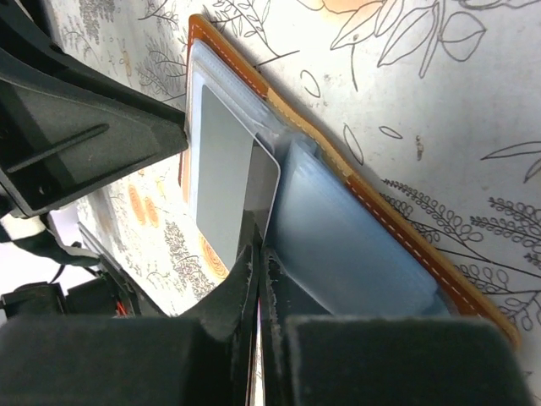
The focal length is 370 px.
**Question:** What distance is pixel 505,118 from the camera at?
A: 15.2cm
B: 3.8cm
C: 7.6cm
**Answer:** C

**Question:** What depth would a depth sensor at the camera report for pixel 51,88?
A: 26.2cm
B: 15.0cm
C: 8.6cm
**Answer:** B

**Question:** camera to pixel 520,58 distance pls
A: 4.3cm
B: 7.1cm
**Answer:** B

**Question:** Estimate how far from the lens pixel 307,69 is.
A: 11.6cm
B: 21.1cm
**Answer:** A

